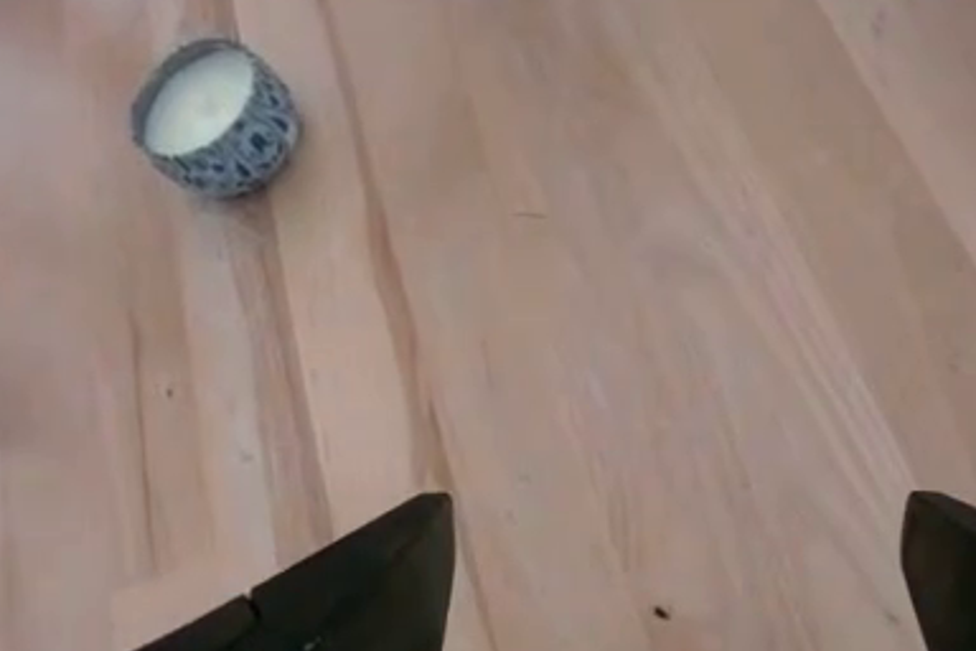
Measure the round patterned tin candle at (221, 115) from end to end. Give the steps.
Real size ≈ 5.8 cm
Edge pixels: (165, 172), (268, 69)
Size in pixels = √((268 - 165)² + (172 - 69)²) = 146 px
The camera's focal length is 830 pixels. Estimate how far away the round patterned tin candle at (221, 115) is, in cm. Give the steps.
Distance = focal length · real size / size in pixels = 830 · 5.8 / 146 = 33.0 cm
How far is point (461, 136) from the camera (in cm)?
33.4
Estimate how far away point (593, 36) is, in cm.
33.5
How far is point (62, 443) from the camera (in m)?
0.33
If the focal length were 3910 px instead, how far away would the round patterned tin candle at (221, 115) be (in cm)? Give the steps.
Distance = focal length · real size / size in pixels = 3910 · 5.8 / 146 = 155.3 cm
